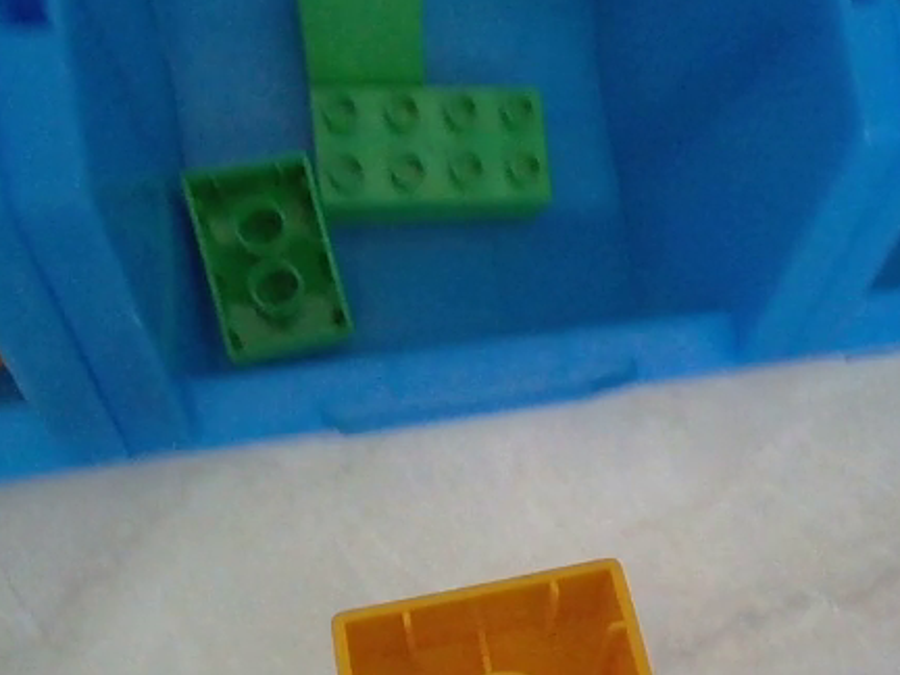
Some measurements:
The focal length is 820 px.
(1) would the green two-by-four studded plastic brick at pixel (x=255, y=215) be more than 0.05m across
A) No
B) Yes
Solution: A
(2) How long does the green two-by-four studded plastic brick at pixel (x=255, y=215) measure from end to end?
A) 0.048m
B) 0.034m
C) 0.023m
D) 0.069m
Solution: A
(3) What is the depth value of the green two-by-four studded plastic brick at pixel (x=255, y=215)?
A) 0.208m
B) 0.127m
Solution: A
